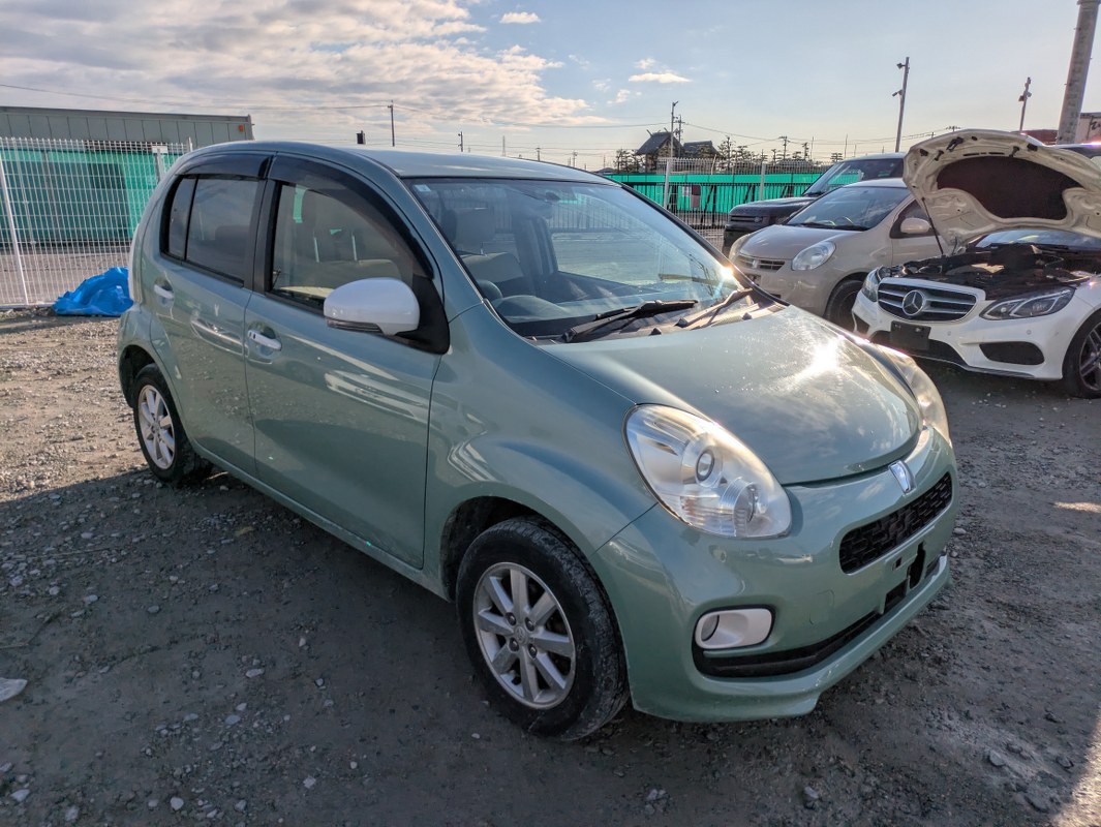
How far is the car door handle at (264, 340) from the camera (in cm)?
271.3
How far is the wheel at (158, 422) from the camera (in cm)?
373.3
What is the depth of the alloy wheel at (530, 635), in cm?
210.9
